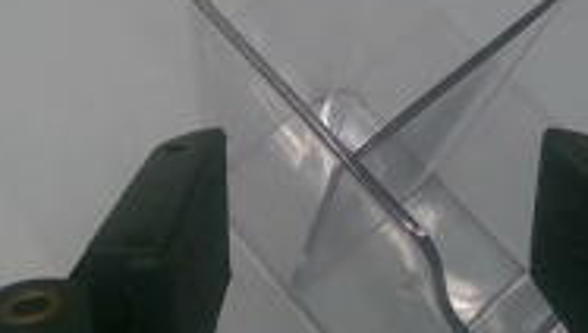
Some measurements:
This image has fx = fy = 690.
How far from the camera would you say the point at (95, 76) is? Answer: Estimated at 8.6 inches.
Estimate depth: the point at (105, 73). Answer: 8.6 inches, roughly.
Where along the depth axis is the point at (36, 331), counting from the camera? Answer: 2.5 inches from the camera.
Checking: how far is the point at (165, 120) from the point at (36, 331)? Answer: Close to 6.1 inches.
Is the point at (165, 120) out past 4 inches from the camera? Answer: Yes.
